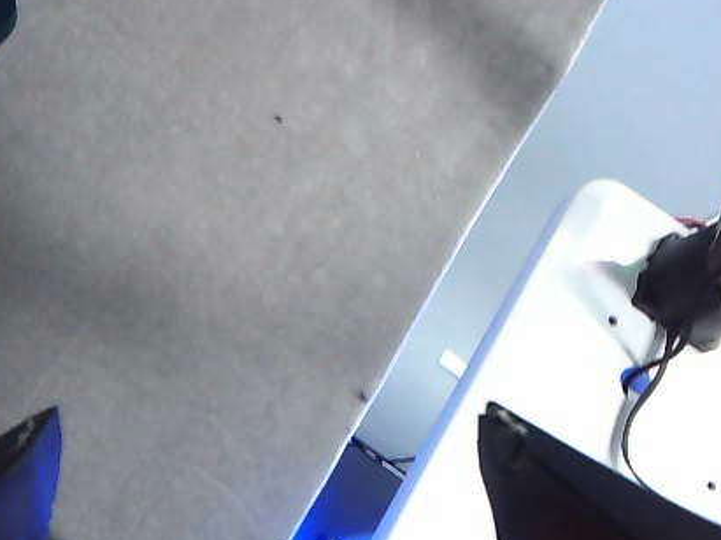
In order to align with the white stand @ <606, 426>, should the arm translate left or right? Right
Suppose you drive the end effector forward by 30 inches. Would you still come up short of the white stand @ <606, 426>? No
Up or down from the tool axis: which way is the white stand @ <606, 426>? Down
